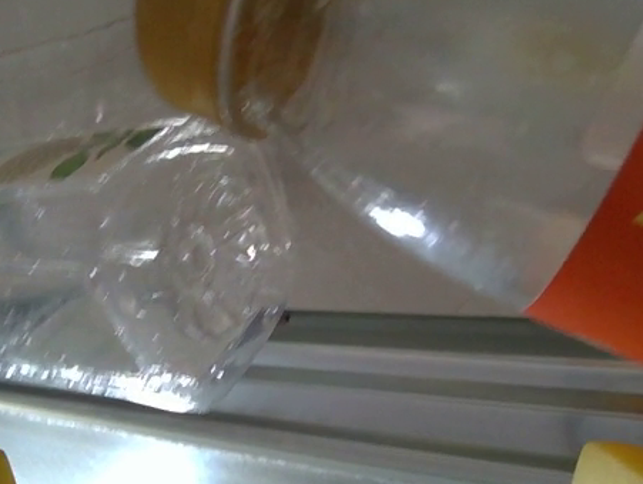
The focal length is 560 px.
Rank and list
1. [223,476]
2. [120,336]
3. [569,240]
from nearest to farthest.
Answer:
[569,240] < [120,336] < [223,476]

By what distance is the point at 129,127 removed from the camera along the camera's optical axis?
156 mm

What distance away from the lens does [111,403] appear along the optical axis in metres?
0.260

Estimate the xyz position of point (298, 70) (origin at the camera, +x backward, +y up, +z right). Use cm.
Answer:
(-9.8, 3.0, -0.4)

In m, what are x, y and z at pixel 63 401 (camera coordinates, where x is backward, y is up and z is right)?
(-0.281, -0.084, -0.135)

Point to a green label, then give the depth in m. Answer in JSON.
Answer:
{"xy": [76, 261], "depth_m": 0.118}

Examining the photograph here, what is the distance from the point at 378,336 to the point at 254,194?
6.1 centimetres

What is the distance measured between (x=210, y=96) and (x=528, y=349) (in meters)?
0.109

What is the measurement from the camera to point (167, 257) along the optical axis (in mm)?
116

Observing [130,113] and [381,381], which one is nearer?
[130,113]

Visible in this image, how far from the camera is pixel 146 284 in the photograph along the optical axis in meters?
0.114

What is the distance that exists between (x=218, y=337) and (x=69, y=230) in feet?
0.131

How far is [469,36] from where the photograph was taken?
11.3cm

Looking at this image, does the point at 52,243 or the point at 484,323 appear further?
the point at 484,323

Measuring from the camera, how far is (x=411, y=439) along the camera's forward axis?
0.193m

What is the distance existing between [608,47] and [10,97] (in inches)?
6.24

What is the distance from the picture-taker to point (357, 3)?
0.355ft

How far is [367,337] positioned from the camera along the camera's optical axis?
0.562ft
